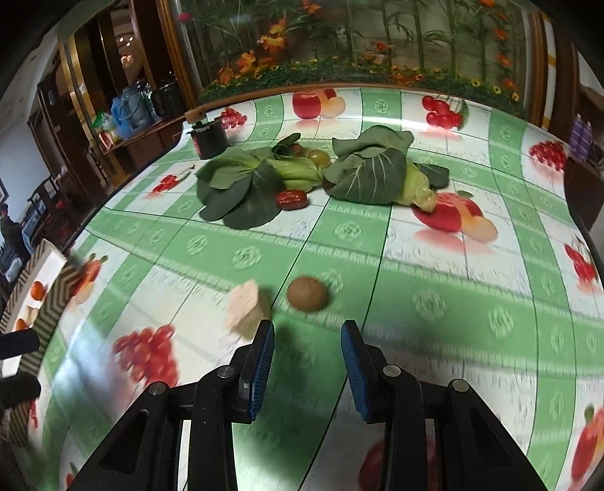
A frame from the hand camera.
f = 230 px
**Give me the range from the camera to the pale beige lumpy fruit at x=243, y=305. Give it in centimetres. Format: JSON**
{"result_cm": 12.8}

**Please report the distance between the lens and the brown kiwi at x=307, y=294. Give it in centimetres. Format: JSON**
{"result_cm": 13.0}

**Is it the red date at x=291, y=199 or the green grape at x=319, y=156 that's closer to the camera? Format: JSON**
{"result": "red date"}

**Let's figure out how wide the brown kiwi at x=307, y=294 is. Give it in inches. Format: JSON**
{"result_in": 0.9}

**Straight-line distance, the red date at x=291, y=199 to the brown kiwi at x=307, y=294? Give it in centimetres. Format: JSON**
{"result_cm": 10.4}

